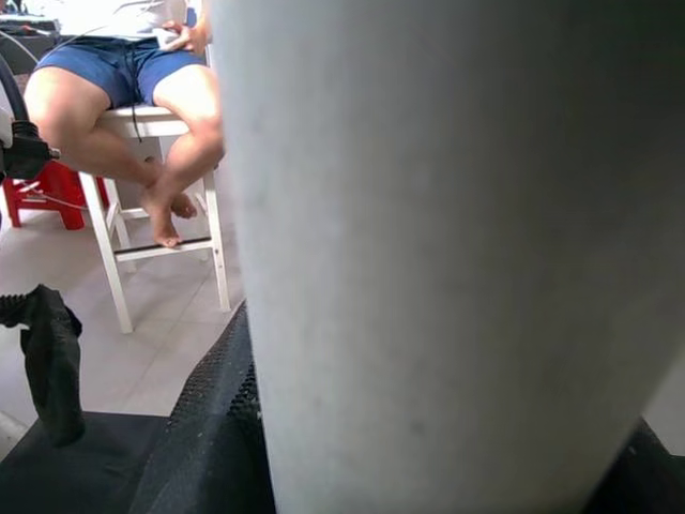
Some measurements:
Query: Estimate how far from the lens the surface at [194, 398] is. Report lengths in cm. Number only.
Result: 6.4
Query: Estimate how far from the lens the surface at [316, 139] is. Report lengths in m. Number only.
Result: 0.045
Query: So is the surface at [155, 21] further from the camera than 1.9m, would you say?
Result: No.
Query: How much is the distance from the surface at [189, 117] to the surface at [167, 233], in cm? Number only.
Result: 36.7
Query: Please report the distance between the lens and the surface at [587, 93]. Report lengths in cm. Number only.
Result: 3.8
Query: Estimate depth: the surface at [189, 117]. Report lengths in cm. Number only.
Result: 97.1
